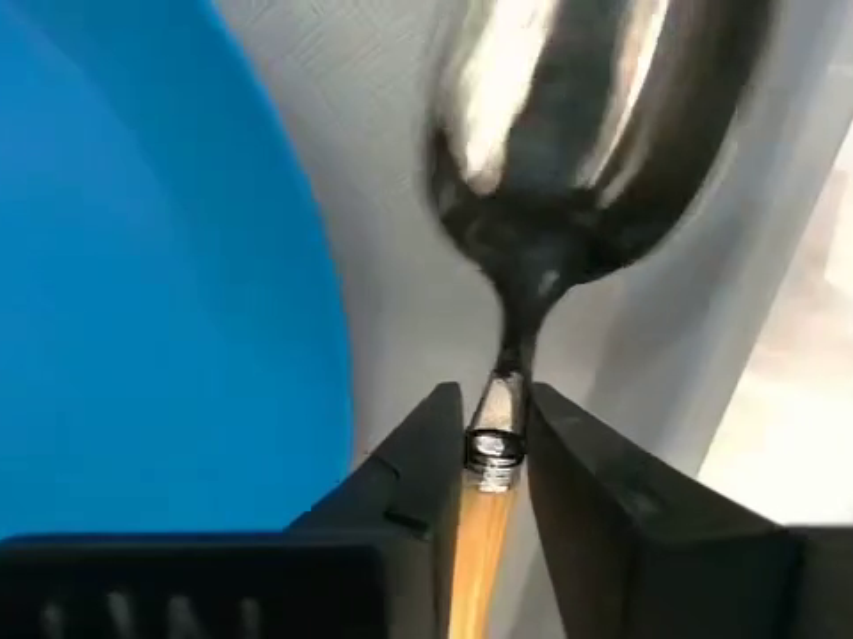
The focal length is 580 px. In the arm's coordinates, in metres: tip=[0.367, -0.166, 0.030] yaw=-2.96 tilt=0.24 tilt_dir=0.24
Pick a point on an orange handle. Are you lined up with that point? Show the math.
Orange handle: at (487, 489)
Where the gripper would land: (507, 416)
Gap right in the image ≈ -0.001 m
Gap up in the image ≈ -0.005 m
Image right, in the arm's axes = (cos(yaw), sin(yaw)) = (cos(-2.96), sin(-2.96)) = (-0.984, -0.181)
Image up, in the arm's axes = (-sin(yaw), cos(yaw)) = (0.181, -0.984)
Move = gap right × image right + gap up × image up = -0.001 × (-0.984, -0.181) + (-0.005) × (0.181, -0.984) = (0.000, 0.005) m
Target = tip + move = (0.367, -0.166) + (0.000, 0.005) = (0.367, -0.161) m
Distance to move = √(0.000² + 0.005²) = 0.005 m
Lined up (within 0.02 m)? 0.005 < 0.02, so yes
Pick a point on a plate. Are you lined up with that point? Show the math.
Plate: at (64, 267)
Where the gripper would land: (507, 416)
Gap right in the image ≈ -0.124 m
Gap up in the image ≈ 0.014 m
Image right, in the arm's axes = (cos(yaw), sin(yaw)) = (cos(-2.96), sin(-2.96)) = (-0.984, -0.181)
Image up, in the arm's axes = (-sin(yaw), cos(yaw)) = (0.181, -0.984)
Move = gap right × image right + gap up × image up = -0.124 × (-0.984, -0.181) + 0.014 × (0.181, -0.984) = (0.125, 0.009) m
Target = tip + move = (0.367, -0.166) + (0.125, 0.009) = (0.492, -0.157) m
Distance to move = √(0.125² + 0.009²) = 0.125 m
Lined up (within 0.02 m)? 0.125 ≥ 0.02, so no
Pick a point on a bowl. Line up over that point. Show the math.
Bowl: at (98, 284)
Where the gripper would land: (507, 416)
Gap right in the image ≈ -0.114 m
Gap up in the image ≈ 0.010 m
Image right, in the arm's axes = (cos(yaw), sin(yaw)) = (cos(-2.96), sin(-2.96)) = (-0.984, -0.181)
Image up, in the arm's axes = (-sin(yaw), cos(yaw)) = (0.181, -0.984)
Move = gap right × image right + gap up × image up = -0.114 × (-0.984, -0.181) + 0.010 × (0.181, -0.984) = (0.114, 0.011) m
Target = tip + move = (0.367, -0.166) + (0.114, 0.011) = (0.481, -0.155) m
Distance to move = √(0.114² + 0.011²) = 0.115 m
Lined up before moving (within 0.02 m)? 0.115 ≥ 0.02, so no
